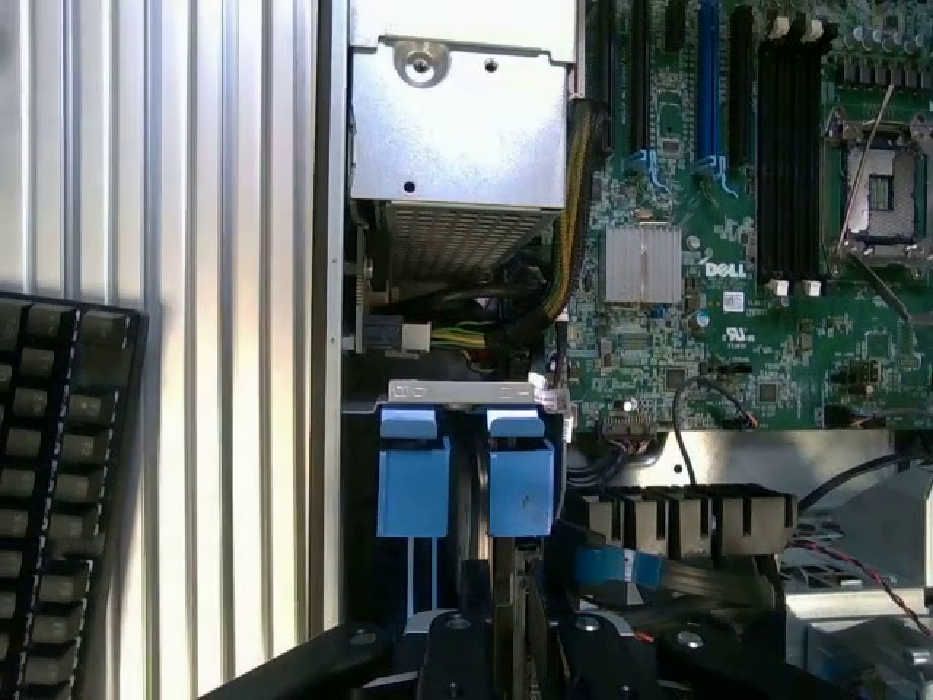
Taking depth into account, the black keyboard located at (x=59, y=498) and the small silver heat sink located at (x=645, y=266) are 31.4 centimetres apart.
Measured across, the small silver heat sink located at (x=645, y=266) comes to 4.3 centimetres.
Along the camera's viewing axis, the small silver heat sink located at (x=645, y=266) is 31.1 centimetres out.
